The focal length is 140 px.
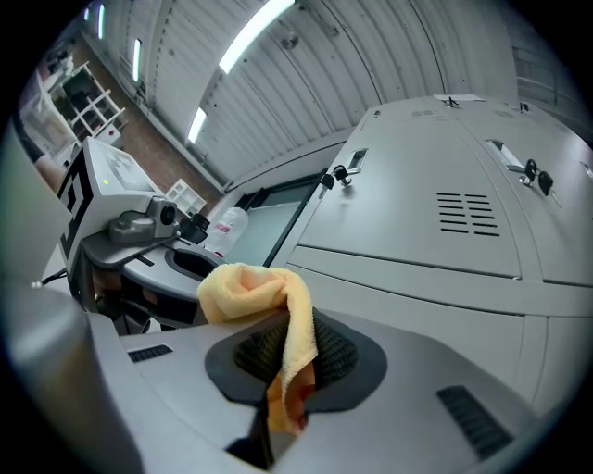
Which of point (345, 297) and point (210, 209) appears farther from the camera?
point (210, 209)

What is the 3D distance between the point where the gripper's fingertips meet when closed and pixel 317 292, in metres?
0.048

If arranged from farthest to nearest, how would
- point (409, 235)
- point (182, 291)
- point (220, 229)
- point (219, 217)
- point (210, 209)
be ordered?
point (210, 209), point (219, 217), point (220, 229), point (409, 235), point (182, 291)

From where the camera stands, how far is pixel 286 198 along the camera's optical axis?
262.5 centimetres

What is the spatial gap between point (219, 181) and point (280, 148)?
9.924 feet

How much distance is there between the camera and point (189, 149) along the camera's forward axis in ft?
11.299

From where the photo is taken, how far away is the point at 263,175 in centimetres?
311.9

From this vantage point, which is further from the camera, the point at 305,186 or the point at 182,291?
the point at 305,186

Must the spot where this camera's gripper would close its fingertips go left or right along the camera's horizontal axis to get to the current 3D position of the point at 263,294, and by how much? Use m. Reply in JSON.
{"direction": "left", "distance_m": 0.019}

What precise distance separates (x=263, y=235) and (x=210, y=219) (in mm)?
2453

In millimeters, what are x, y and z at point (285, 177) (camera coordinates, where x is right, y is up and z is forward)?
(-280, 1261, 2822)

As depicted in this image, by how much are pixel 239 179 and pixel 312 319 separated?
4.861m

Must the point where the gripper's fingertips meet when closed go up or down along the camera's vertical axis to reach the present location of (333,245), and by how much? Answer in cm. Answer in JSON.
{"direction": "up", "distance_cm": 4.2}

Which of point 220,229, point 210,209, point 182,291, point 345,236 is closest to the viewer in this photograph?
point 182,291

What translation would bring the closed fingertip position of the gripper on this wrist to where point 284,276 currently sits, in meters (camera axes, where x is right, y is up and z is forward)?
(-0.005, 0.021, 0.004)

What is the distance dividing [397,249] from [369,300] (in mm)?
59

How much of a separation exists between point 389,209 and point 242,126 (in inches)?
135.03

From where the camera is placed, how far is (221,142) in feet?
9.737

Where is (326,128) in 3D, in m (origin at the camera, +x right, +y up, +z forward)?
(0.427, 1.696, 1.846)

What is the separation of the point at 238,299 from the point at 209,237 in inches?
59.60

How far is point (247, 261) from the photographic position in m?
1.932

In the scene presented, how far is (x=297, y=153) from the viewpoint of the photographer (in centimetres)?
232.0

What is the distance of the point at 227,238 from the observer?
1.354 meters

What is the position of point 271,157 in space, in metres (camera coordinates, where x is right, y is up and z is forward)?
(-0.636, 1.795, 2.904)

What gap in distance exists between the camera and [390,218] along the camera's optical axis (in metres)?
0.149

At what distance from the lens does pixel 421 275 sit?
3.84 inches

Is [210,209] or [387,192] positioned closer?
[387,192]
